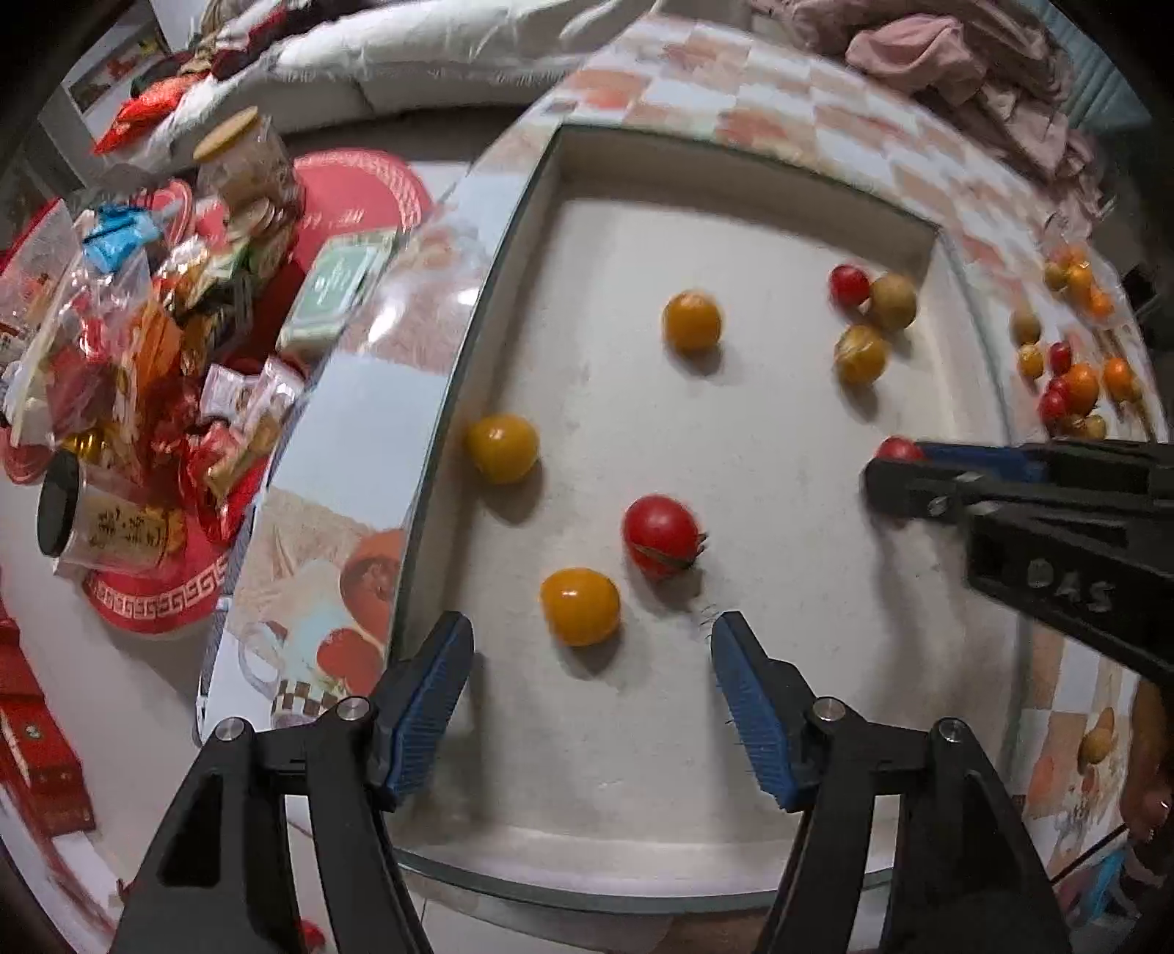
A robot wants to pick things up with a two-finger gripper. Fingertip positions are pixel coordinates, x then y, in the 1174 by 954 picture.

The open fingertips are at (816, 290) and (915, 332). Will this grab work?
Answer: Yes

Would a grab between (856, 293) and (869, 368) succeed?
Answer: No

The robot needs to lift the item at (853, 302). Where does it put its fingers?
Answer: [[800, 260], [928, 349]]

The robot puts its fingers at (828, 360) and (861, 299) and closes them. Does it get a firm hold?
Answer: No

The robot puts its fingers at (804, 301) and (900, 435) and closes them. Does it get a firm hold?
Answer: Yes

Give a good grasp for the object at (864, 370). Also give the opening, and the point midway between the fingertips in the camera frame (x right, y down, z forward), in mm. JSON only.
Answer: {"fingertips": [[814, 327], [892, 402]], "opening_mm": 44, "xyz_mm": [105, -55, 154]}

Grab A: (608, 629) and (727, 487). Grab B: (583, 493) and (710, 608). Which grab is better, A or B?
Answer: B

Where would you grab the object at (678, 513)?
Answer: [[594, 499], [717, 583]]

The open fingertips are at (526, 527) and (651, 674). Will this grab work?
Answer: Yes

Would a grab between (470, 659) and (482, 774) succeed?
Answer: No

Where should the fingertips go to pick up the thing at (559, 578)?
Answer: [[577, 545], [588, 668]]

